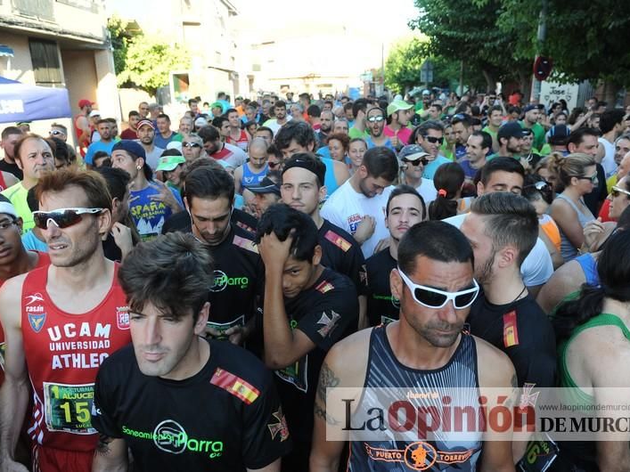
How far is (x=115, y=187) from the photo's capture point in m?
4.02

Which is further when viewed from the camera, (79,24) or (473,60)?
(473,60)

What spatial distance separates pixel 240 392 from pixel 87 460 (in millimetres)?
1263

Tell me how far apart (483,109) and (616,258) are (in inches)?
710

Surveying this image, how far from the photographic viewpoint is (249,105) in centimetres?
1728

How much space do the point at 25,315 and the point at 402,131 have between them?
7899 millimetres

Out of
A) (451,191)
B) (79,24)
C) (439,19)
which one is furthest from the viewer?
(439,19)

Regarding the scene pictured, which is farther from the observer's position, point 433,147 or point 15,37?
point 15,37

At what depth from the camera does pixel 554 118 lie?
13610 mm

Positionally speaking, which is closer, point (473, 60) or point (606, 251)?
point (606, 251)

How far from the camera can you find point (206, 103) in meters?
20.7

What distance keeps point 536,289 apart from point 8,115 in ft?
23.1

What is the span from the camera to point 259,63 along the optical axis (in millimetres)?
74938

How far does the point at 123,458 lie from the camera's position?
2.34 m

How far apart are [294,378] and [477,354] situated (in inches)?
46.1

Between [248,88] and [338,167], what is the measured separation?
187 ft

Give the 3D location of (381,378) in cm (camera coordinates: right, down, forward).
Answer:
(31, 66, 217)

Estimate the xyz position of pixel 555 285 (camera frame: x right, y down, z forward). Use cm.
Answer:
(156, 32, 306)

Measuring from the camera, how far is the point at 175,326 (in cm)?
202

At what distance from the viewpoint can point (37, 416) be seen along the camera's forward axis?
2.66m

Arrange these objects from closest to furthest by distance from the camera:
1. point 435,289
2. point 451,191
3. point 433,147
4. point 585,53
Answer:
1. point 435,289
2. point 451,191
3. point 433,147
4. point 585,53

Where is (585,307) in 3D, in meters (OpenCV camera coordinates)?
(1.39, 0.37, 2.42)

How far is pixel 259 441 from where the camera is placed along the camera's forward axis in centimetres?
211
